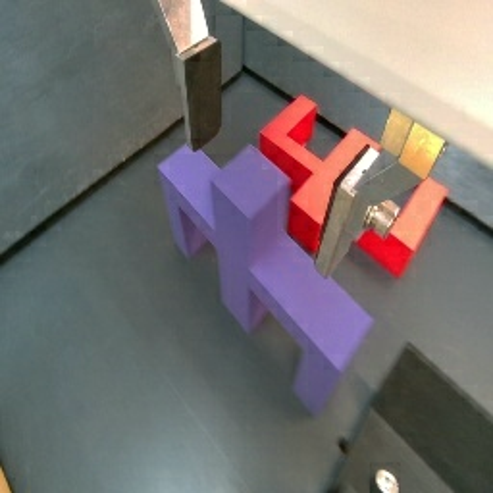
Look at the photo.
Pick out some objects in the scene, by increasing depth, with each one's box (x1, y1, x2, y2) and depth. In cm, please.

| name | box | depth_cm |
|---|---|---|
| purple plastic block | [160, 146, 372, 414] | 15.0 |
| red plastic block | [358, 177, 449, 277] | 23.6 |
| red plastic block | [260, 96, 379, 252] | 28.2 |

